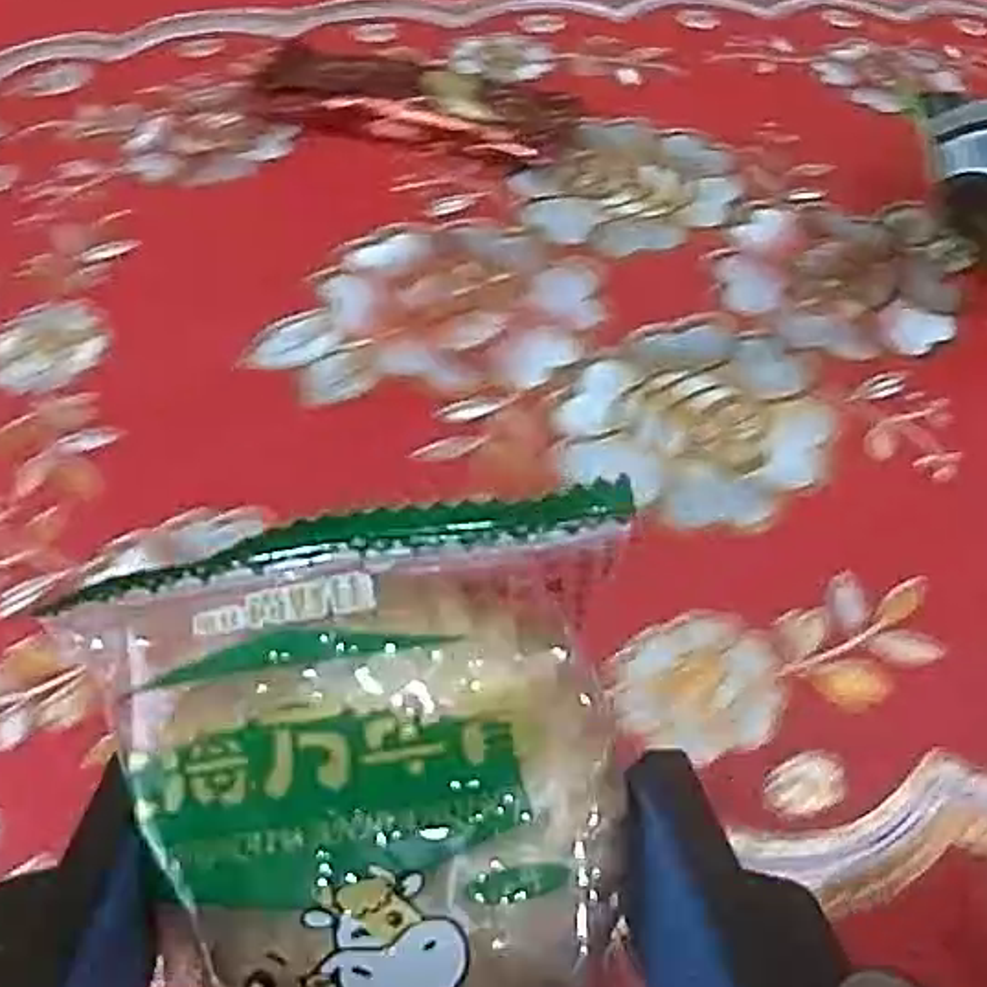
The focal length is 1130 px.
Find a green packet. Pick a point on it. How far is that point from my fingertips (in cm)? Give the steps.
Where the fingertips would meet: at (390, 783), depth ≈ 13.1 cm
Green packet: at (364, 719), depth ≈ 10.6 cm
Forward = object depth - fingertip depth = 10.6 - 13.1 = -2.5 cm
Right of the fingertips ≈ -0.2 cm
Down from the fingertips ≈ -1.3 cm
Distance = sqrt(forward^2 + right^2 + down^2) = sqrt((-2.5)^2 + (-0.2)^2 + (-1.3)^2) = 2.8 cm
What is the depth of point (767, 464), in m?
0.22
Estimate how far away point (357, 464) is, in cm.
22.0
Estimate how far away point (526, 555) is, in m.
0.12
